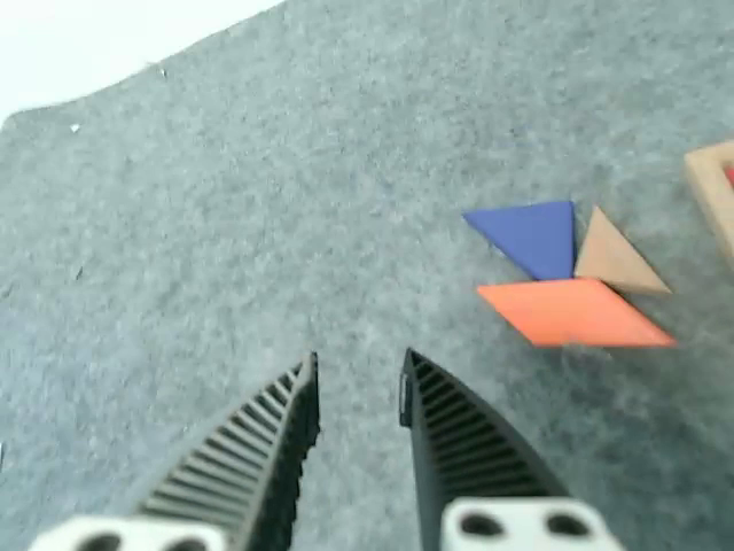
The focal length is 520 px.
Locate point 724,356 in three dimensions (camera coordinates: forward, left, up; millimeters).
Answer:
(176, -122, -26)

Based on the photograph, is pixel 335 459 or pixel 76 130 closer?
pixel 335 459

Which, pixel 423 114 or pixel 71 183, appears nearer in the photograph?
pixel 423 114

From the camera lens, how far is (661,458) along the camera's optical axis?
171 millimetres

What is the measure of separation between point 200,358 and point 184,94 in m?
0.195

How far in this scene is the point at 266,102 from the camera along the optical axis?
32.0cm

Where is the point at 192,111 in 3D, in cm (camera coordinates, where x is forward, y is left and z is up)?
(34.5, 11.5, 11.0)

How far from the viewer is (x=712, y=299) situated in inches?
7.25

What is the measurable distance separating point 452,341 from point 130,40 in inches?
13.83

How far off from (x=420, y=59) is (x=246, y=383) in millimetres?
194

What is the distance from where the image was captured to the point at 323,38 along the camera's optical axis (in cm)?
32.3

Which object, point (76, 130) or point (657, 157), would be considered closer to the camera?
point (657, 157)

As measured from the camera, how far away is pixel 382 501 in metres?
0.200

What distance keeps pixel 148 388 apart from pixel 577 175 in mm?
228

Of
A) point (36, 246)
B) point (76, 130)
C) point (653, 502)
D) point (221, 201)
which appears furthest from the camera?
point (76, 130)

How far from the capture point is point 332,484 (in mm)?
210

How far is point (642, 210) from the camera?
0.673ft

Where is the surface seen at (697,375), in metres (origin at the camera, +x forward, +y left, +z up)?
(0.177, -0.113, -0.033)

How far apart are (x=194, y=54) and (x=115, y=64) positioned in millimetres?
88

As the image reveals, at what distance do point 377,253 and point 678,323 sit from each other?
124 millimetres

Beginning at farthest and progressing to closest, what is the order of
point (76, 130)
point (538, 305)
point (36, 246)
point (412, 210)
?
point (76, 130), point (36, 246), point (412, 210), point (538, 305)

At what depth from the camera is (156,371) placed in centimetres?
26.8

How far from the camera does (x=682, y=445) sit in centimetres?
17.0
